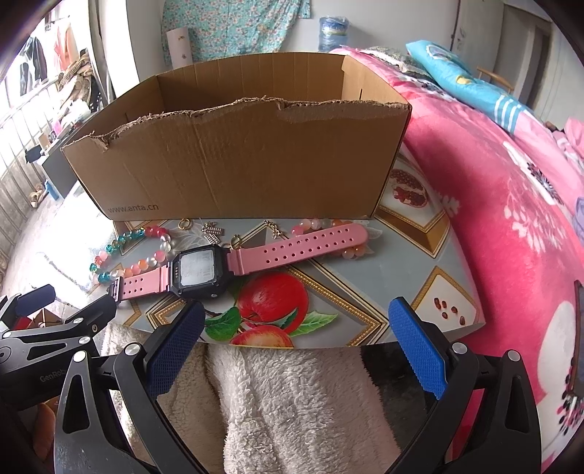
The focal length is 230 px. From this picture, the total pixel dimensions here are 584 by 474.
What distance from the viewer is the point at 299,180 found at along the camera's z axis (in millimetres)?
174

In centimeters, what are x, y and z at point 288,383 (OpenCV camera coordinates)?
(-0.7, 10.6, 14.6)

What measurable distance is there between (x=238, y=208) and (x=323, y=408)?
0.185 m

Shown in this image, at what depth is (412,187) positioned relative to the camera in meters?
0.247

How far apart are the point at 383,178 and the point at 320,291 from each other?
105mm

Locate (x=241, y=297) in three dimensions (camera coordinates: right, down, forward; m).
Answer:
(-0.044, 0.043, 0.170)

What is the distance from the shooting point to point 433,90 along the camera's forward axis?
0.467 metres

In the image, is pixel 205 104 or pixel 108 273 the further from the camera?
pixel 205 104

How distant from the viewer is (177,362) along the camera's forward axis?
7.6 centimetres

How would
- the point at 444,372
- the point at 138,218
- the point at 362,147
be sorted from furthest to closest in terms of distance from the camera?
the point at 138,218 → the point at 362,147 → the point at 444,372

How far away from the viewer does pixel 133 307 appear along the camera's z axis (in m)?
0.156

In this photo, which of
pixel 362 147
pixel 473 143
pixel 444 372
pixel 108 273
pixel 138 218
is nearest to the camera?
pixel 444 372

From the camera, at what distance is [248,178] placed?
6.71 inches

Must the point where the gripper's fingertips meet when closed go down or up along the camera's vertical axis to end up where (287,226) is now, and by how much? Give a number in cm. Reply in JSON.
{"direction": "up", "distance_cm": 5.1}

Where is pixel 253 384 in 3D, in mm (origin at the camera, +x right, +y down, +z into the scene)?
(-33, 107, 144)

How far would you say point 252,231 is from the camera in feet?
0.679

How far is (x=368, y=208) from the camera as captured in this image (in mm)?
202

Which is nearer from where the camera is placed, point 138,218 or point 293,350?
point 293,350

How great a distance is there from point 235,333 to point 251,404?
0.189 feet

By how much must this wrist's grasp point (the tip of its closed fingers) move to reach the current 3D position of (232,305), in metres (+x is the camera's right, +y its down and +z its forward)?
(-0.052, 0.013, 0.037)

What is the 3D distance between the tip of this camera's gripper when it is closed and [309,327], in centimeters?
4.1

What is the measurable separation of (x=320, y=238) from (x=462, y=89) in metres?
0.748

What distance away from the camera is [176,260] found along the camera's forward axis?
16.9 cm

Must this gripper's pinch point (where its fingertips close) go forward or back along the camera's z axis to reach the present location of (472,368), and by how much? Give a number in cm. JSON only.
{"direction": "back", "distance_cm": 7.8}

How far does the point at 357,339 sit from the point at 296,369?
0.169ft

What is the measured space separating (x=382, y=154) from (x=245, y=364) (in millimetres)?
190
